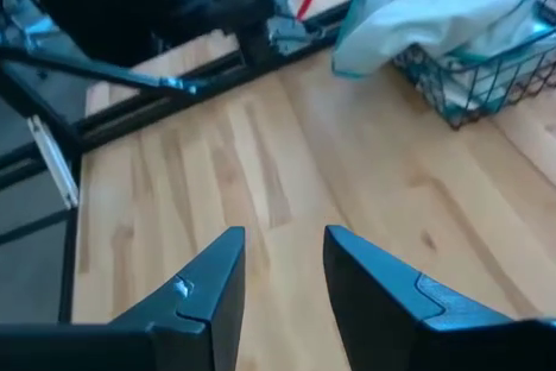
Q1. I'm teleoperating. How do I nudge the gripper in its own frame to get to the blue towels at column 437, row 17? Say it as you would aloud.
A1. eighteen centimetres to the right / eight centimetres up / thirty-four centimetres forward

